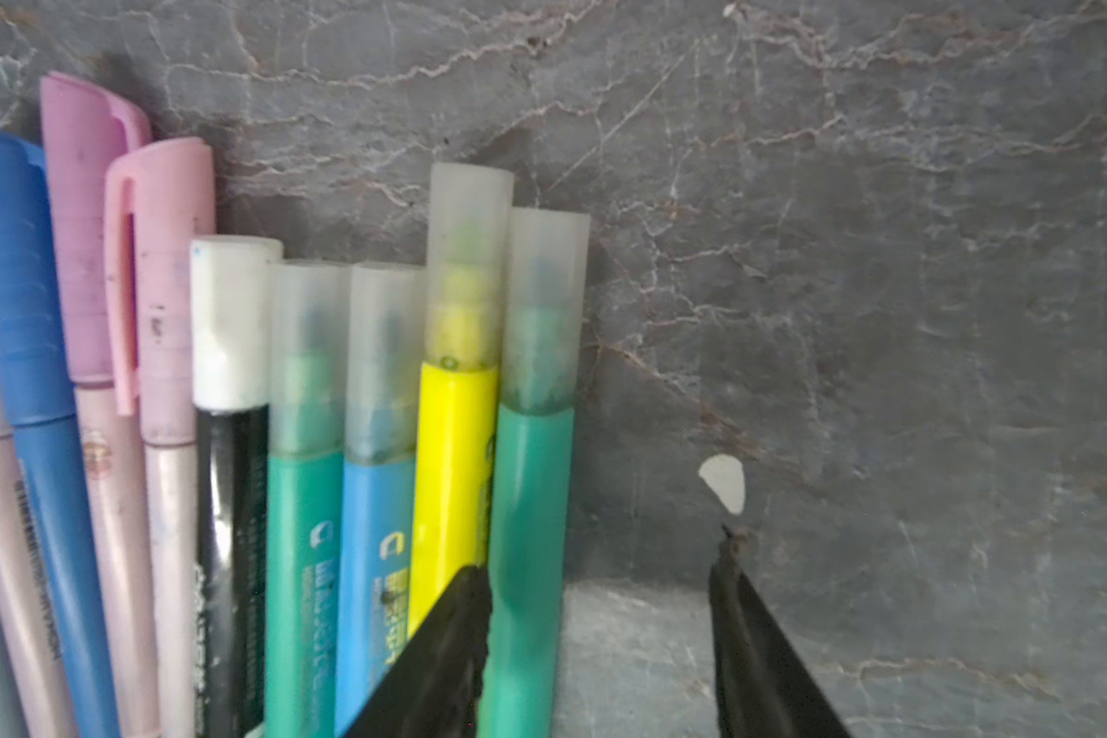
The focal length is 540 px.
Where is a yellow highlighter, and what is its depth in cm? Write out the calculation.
Pixel: (471, 190)
Endpoints: (420, 397), (497, 402)
Size in the image = √((497 − 420)² + (402 − 397)²) = 77 px
True size ≈ 1.5 cm
Distance from the camera = focal length × true size / size in the image = 540 × 1.5 / 77 = 10.5 cm
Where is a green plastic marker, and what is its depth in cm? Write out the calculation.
Pixel: (550, 237)
Endpoints: (492, 495), (567, 500)
Size in the image = √((567 − 492)² + (500 − 495)²) = 75 px
True size ≈ 1.5 cm
Distance from the camera = focal length × true size / size in the image = 540 × 1.5 / 75 = 10.8 cm
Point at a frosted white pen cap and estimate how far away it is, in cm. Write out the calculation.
Pixel: (235, 263)
Endpoints: (236, 235), (236, 411)
Size in the image = 411 − 235 = 176 px
True size ≈ 3.2 cm
Distance from the camera = focal length × true size / size in the image = 540 × 3.2 / 176 = 9.8 cm
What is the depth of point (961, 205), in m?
0.101
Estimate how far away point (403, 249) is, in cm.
11.4
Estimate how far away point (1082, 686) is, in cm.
10.8
